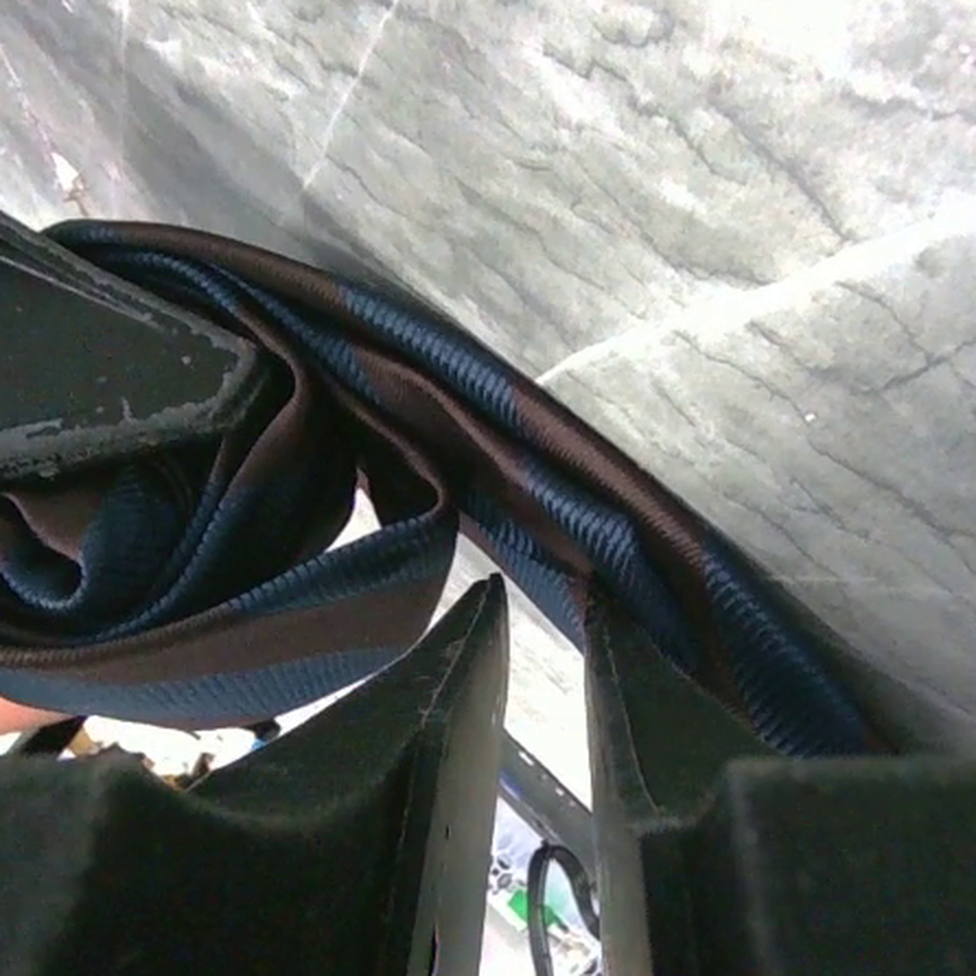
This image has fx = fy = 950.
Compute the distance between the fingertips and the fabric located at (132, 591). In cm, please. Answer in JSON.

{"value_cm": 6.1}

